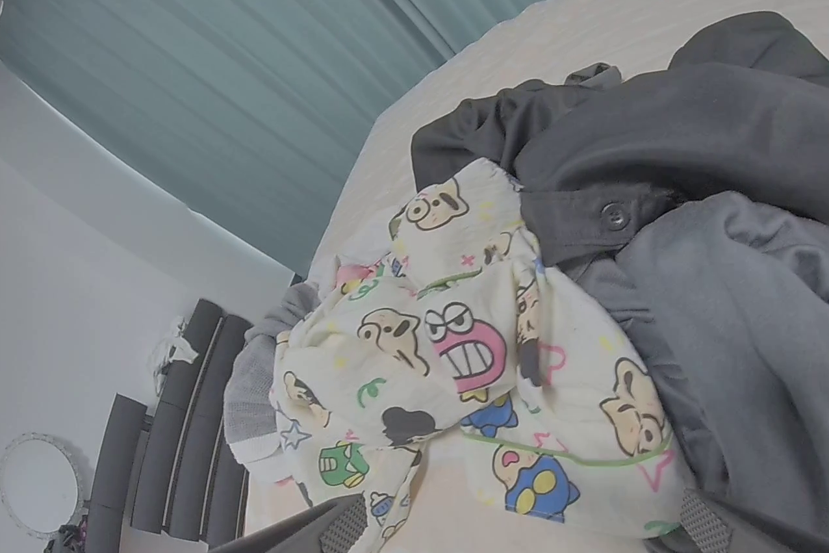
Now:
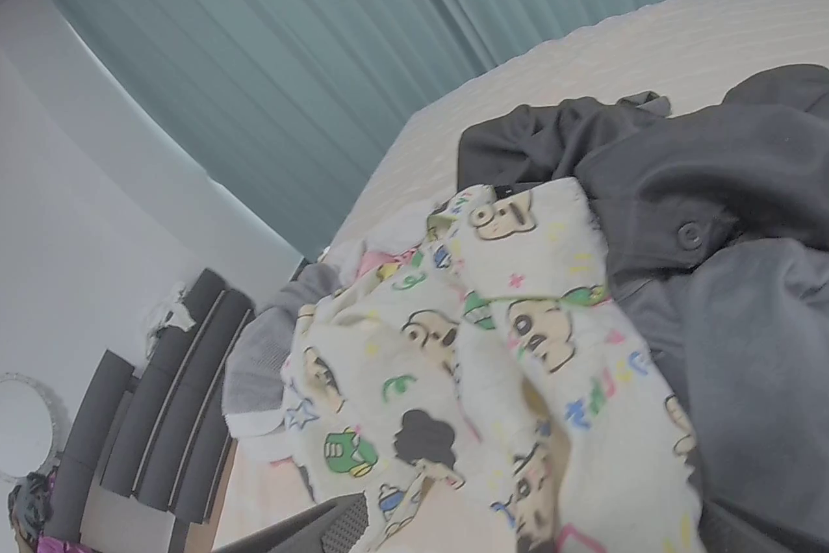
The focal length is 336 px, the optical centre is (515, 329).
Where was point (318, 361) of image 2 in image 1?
[297, 383]
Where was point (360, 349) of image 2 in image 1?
[331, 364]
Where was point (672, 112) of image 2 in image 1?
[623, 81]
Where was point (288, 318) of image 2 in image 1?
[272, 344]
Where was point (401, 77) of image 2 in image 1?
[362, 80]
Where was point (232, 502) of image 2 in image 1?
[252, 523]
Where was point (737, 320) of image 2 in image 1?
[668, 302]
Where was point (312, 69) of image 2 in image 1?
[273, 87]
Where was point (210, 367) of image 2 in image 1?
[220, 395]
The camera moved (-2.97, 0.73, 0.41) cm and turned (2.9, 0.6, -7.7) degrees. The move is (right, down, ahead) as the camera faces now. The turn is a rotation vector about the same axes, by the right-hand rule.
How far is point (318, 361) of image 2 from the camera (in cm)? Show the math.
In image 1: (297, 383)
Lens distortion: too large to triangulate
Estimated depth ≈ 18.8 cm
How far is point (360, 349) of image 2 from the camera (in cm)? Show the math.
In image 1: (331, 364)
Lens distortion: too large to triangulate
Estimated depth ≈ 18.1 cm
